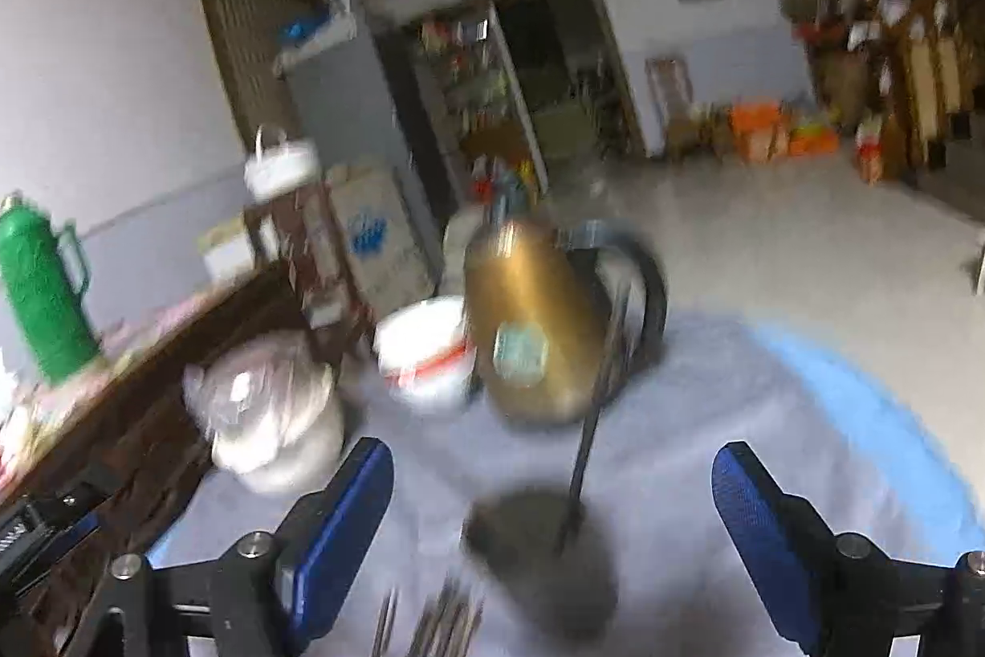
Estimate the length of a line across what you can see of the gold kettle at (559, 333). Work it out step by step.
Actual span ≈ 19.3 cm
Edge pixels: (547, 425), (573, 228)
Apparent span = √((573 − 547)² + (425 − 228)²) = 199 px
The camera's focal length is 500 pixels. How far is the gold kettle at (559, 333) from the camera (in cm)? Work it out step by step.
Distance from the camera = focal length × actual span ÷ apparent span = 500 × 19.3 ÷ 199 = 48.5 cm
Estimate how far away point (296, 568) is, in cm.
6.8
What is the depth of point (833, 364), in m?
0.447
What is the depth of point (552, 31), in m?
4.160
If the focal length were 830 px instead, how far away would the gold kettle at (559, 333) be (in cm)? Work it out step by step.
Distance from the camera = focal length × actual span ÷ apparent span = 830 × 19.3 ÷ 199 = 80.5 cm
